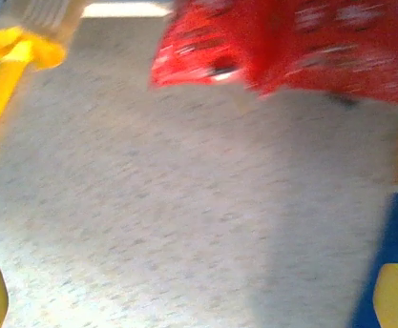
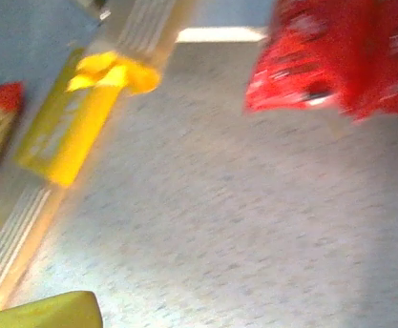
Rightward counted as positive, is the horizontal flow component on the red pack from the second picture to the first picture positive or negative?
negative
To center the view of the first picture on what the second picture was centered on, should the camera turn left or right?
left
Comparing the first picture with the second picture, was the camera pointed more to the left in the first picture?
no
